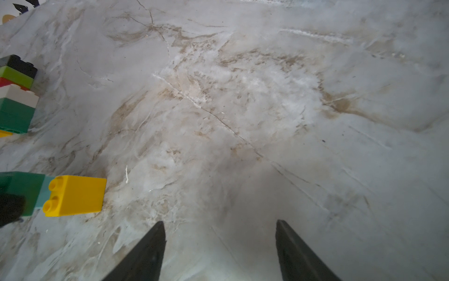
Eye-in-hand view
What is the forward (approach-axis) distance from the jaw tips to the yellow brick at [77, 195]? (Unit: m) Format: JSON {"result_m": 0.04}
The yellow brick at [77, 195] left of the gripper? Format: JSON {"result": true}
